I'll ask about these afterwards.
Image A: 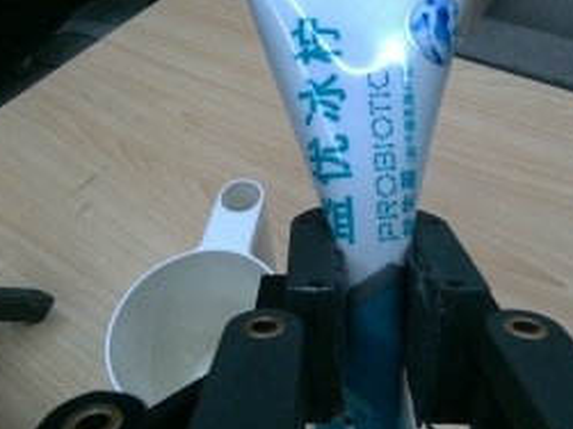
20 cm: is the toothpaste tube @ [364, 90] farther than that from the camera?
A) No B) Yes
A) No
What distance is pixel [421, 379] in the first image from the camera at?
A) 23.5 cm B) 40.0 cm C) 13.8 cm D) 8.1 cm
D) 8.1 cm
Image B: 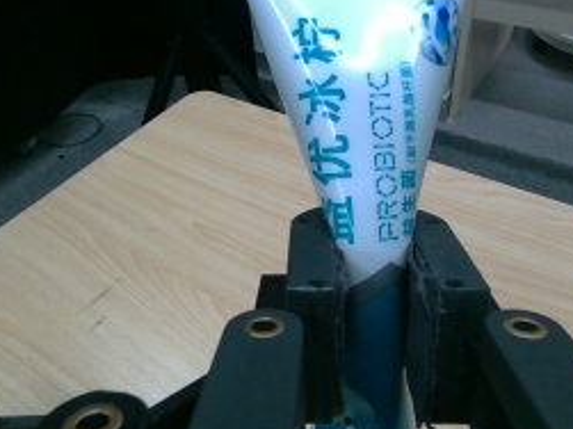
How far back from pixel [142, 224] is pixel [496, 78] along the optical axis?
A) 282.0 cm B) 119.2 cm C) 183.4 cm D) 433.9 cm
B) 119.2 cm
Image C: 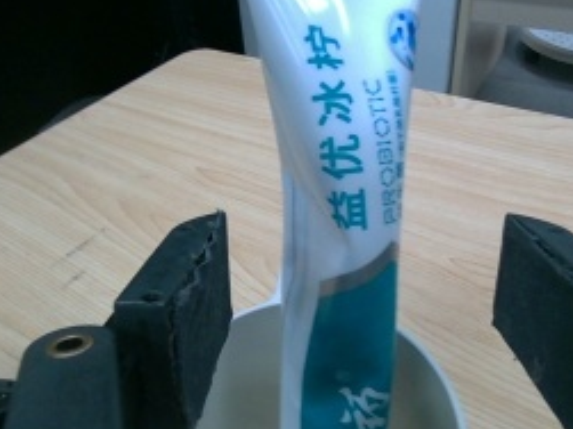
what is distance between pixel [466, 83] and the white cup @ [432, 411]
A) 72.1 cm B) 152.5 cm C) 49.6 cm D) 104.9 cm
B) 152.5 cm
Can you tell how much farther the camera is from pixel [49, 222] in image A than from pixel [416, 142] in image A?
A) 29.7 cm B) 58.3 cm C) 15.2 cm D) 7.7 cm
A) 29.7 cm
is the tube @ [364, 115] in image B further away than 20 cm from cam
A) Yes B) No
B) No
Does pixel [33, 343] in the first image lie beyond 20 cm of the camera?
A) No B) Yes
B) Yes
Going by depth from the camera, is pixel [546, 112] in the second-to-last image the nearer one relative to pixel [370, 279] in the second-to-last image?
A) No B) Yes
A) No
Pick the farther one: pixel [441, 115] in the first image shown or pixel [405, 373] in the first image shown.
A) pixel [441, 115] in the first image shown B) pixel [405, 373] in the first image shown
A) pixel [441, 115] in the first image shown
